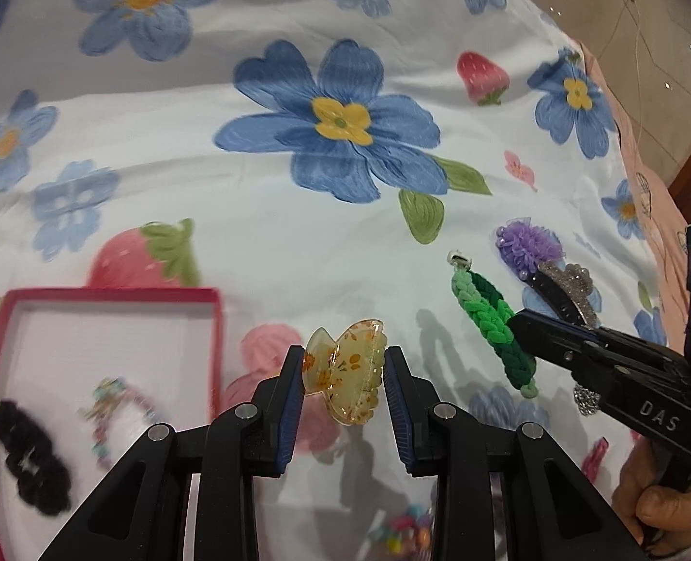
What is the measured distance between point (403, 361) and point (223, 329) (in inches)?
4.71

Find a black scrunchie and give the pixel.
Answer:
(31, 462)

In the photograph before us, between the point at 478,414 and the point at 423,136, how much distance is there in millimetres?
341

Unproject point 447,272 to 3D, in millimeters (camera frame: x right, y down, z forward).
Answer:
(86, -7, 242)

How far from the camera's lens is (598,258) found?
340mm

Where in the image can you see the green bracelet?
[491, 329]

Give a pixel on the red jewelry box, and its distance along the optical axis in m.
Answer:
[215,343], 0.146 m

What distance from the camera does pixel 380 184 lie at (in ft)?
0.93

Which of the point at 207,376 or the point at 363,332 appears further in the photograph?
the point at 207,376

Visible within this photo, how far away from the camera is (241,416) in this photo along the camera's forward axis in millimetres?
75

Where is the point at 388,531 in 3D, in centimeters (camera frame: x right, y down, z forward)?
(2.4, 14.1, 12.2)

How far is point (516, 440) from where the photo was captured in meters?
0.06

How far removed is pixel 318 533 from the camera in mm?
119

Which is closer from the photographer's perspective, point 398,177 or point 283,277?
point 283,277

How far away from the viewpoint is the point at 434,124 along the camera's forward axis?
1.209ft

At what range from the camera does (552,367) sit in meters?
0.21

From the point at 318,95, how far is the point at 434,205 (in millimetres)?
196

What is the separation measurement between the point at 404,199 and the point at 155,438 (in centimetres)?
26.2

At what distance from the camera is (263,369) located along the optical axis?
17.0 centimetres

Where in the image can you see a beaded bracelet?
(117, 410)

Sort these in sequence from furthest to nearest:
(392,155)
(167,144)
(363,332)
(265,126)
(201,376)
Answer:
1. (392,155)
2. (265,126)
3. (167,144)
4. (201,376)
5. (363,332)
